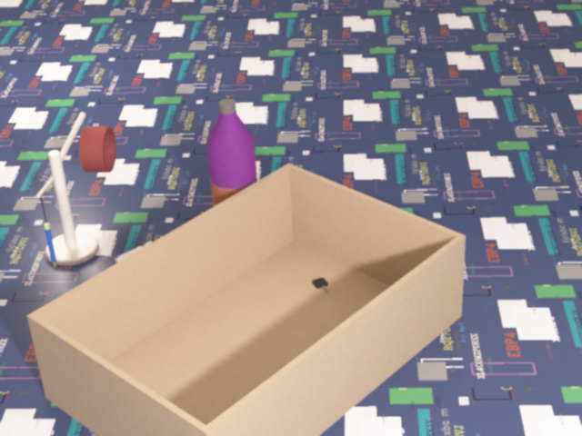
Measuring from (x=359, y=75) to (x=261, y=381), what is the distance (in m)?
1.187

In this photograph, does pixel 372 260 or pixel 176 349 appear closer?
pixel 176 349

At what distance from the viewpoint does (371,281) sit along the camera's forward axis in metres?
1.929

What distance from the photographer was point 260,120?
2.503 metres

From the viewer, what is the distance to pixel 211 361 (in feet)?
5.763

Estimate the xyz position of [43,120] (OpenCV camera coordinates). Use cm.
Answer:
(-60.7, -23.9, 255.7)

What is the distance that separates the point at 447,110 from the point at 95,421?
1258mm

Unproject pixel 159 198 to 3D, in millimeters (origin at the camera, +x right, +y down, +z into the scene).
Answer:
(-279, -42, 2219)

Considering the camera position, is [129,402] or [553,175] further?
[553,175]

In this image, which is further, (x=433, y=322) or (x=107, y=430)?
(x=433, y=322)

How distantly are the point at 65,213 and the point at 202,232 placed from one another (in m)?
0.321

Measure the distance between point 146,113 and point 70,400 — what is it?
3.506ft

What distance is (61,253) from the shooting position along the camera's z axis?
80.06 inches

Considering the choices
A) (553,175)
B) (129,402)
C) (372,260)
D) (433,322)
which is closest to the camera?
(129,402)

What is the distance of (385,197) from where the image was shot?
85.82 inches

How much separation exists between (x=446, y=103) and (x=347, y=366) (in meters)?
1.104

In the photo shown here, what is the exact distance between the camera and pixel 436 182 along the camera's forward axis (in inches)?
87.52

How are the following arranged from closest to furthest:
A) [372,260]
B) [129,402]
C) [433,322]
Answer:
1. [129,402]
2. [433,322]
3. [372,260]

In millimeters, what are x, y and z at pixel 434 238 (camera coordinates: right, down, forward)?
(244, 35, 1781)

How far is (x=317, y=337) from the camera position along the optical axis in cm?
179.8

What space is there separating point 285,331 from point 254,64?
114.0 cm

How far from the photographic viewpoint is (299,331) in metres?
1.815

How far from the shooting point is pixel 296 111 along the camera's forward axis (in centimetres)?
253.5
